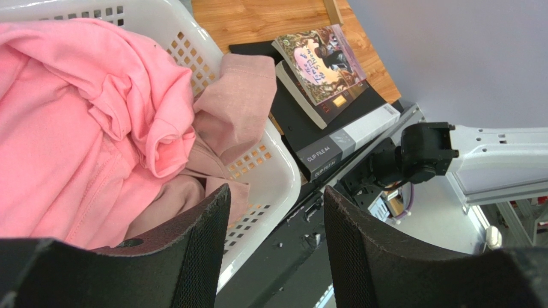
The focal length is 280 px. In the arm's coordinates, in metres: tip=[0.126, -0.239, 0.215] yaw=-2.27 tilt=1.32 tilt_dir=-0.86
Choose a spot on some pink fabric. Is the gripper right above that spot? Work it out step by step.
Pink fabric: pixel (97, 136)
Going straight down, the gripper lands at: (175, 232)
Gap right in the image ~ -0.092 m
Gap up in the image ~ 0.061 m
Image right, in the arm's axes = (cos(yaw), sin(yaw)) = (cos(-2.27), sin(-2.27)) = (-0.644, -0.765)
Image up, in the arm's axes = (-sin(yaw), cos(yaw)) = (0.765, -0.644)
Move = gap right * image right + gap up * image up = -0.092 * (-0.644, -0.765) + 0.061 * (0.765, -0.644) = (0.106, 0.031) m
Goal = tip + move = (0.126, -0.239) + (0.106, 0.031) = (0.232, -0.208) m
Length of the move = sqrt(0.106**2 + 0.031**2) = 0.110 m
Lined up (within 0.02 m)? 0.110 >= 0.02, so no
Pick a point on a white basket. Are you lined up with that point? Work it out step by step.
White basket: pixel (159, 18)
Going straight down, the gripper lands at: (175, 232)
Gap right in the image ~ -0.070 m
Gap up in the image ~ 0.192 m
Image right, in the arm's axes = (cos(yaw), sin(yaw)) = (cos(-2.27), sin(-2.27)) = (-0.644, -0.765)
Image up, in the arm's axes = (-sin(yaw), cos(yaw)) = (0.765, -0.644)
Move = gap right * image right + gap up * image up = -0.070 * (-0.644, -0.765) + 0.192 * (0.765, -0.644) = (0.192, -0.070) m
Goal = tip + move = (0.126, -0.239) + (0.192, -0.070) = (0.318, -0.309) m
Length of the move = sqrt(0.192**2 + (-0.070)**2) = 0.204 m
Lined up (within 0.02 m)? 0.204 >= 0.02, so no
